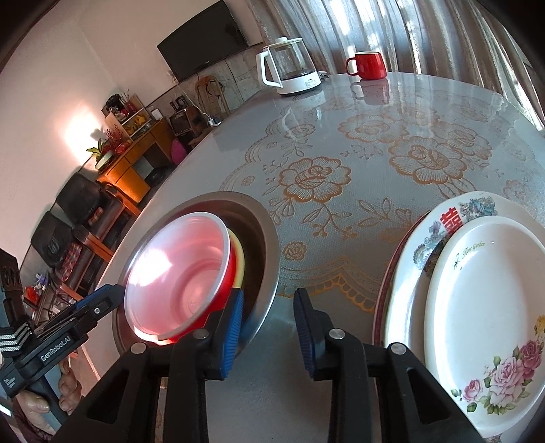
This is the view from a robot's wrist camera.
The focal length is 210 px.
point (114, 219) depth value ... 78.1 inches.
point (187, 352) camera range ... 2.6 inches.
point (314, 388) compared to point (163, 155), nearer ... Point (314, 388).
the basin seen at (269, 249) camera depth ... 5.2 inches.
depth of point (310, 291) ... 6.4 inches.
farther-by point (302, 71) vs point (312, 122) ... 3.9 inches.
